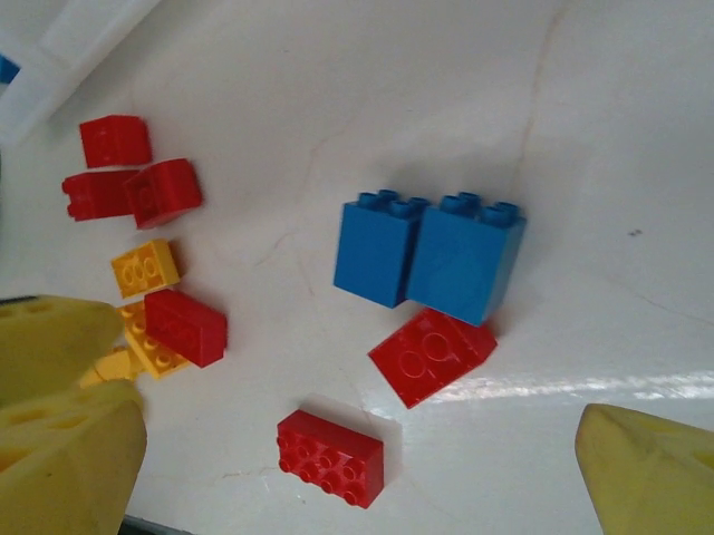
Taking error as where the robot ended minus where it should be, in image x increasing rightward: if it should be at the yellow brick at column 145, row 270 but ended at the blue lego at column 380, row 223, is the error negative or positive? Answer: Positive
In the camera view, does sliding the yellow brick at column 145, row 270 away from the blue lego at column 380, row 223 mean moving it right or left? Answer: Left
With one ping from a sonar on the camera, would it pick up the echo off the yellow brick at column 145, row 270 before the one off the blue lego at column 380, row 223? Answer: No
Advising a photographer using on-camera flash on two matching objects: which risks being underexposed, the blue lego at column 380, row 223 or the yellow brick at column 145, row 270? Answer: The yellow brick
